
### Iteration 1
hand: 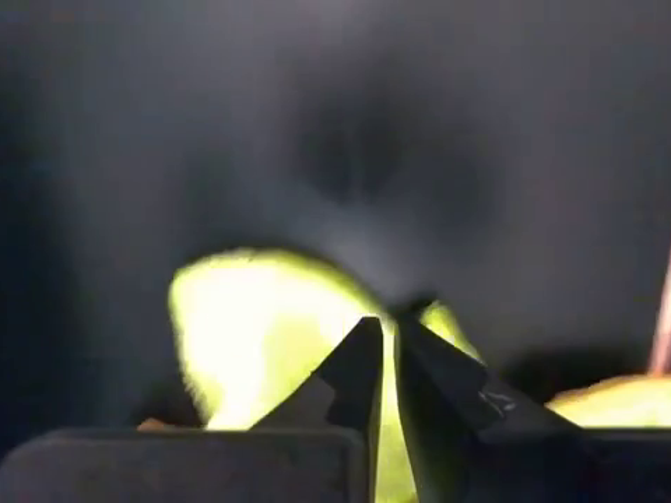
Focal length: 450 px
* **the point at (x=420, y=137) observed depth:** 132 mm

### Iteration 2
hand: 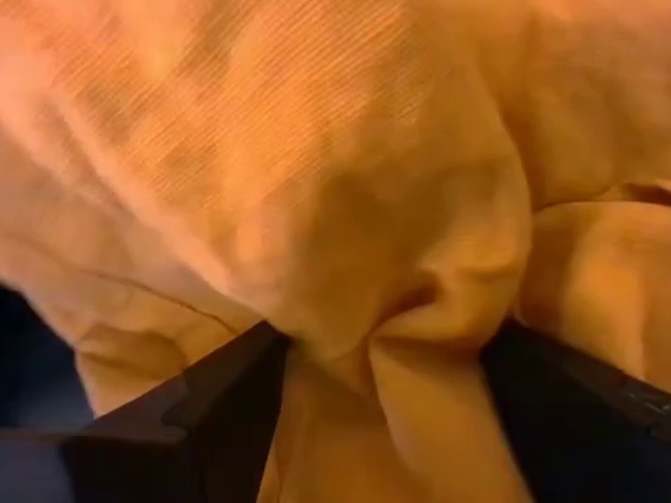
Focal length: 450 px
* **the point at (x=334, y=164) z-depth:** 75 mm

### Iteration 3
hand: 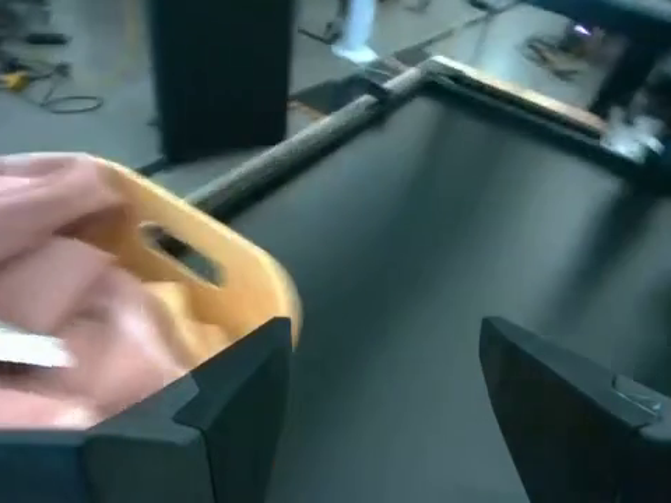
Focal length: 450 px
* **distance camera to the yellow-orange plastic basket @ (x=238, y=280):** 228 mm
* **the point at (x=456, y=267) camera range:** 410 mm
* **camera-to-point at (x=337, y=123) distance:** 549 mm
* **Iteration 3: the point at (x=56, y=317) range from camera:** 197 mm
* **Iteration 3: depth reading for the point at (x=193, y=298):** 253 mm
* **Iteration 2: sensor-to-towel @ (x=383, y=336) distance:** 91 mm
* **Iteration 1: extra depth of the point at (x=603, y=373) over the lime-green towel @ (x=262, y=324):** 24 mm
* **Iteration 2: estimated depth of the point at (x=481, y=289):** 82 mm
